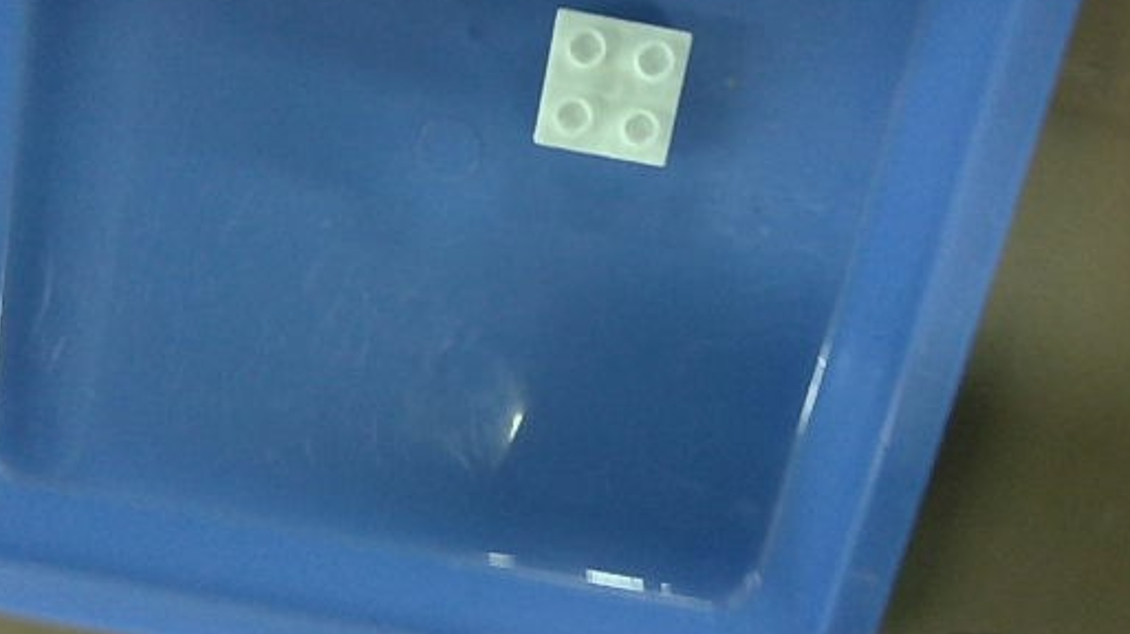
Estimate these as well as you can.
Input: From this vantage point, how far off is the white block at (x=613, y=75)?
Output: The camera is 0.245 m from the white block at (x=613, y=75).
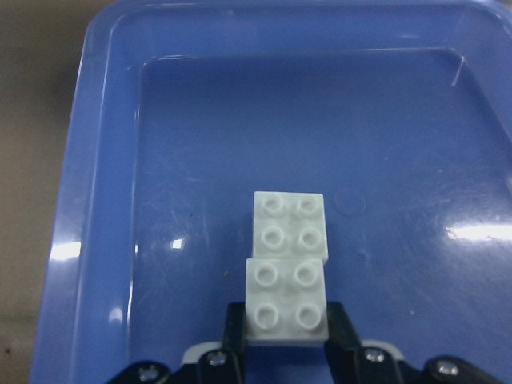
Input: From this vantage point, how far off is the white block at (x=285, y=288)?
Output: The camera is 0.147 m from the white block at (x=285, y=288).
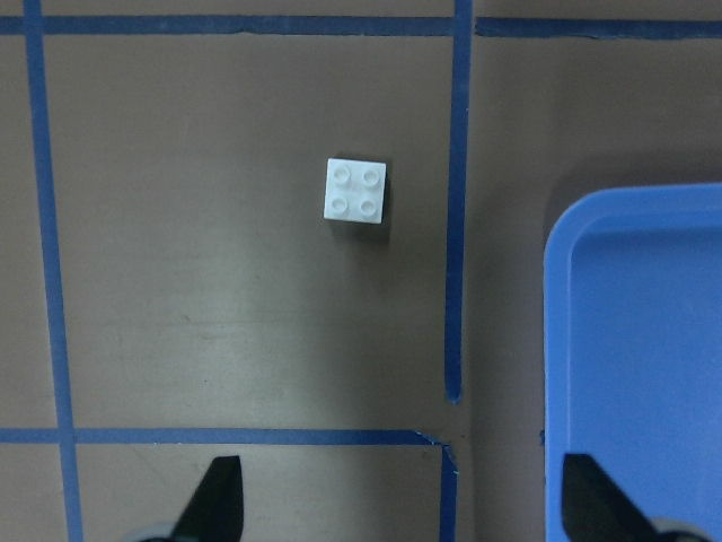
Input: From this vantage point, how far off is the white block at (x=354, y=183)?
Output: The camera is 0.289 m from the white block at (x=354, y=183).
